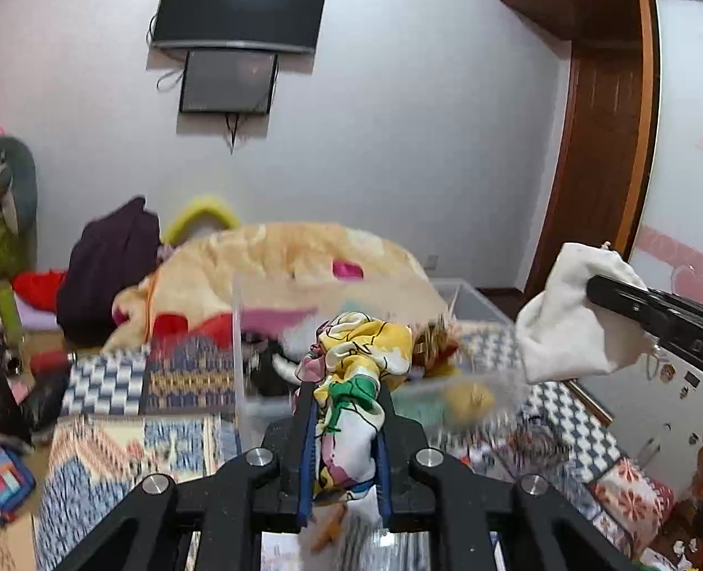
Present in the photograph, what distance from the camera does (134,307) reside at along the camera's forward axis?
594mm

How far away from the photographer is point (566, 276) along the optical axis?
190 millimetres

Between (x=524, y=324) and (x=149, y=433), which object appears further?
(x=149, y=433)

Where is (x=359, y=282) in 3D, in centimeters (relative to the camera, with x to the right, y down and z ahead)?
(0.9, -0.4, 35.2)

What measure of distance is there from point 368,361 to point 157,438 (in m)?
0.21

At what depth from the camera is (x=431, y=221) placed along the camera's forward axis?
193.2 centimetres

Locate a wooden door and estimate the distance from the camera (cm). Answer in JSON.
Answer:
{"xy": [603, 168], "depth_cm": 162.3}

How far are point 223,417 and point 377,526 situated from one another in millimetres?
150

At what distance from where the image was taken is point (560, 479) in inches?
8.77

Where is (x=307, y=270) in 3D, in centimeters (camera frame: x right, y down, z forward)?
(-10.3, -3.5, 81.3)

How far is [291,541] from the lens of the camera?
167 mm

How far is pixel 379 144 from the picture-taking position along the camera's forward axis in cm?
163.4

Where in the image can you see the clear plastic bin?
(257, 386)

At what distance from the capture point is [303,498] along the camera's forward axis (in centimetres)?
6.7

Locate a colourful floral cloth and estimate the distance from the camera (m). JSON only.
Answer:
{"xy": [354, 369], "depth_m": 0.113}

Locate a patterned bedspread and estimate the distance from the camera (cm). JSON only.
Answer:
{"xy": [123, 447], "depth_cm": 19.9}

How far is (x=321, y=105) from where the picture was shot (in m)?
1.45

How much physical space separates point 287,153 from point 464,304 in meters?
1.36

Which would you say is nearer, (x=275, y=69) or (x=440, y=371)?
(x=440, y=371)

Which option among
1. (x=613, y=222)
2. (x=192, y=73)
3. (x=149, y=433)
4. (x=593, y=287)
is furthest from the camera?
(x=613, y=222)

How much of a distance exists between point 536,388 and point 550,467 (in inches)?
4.64
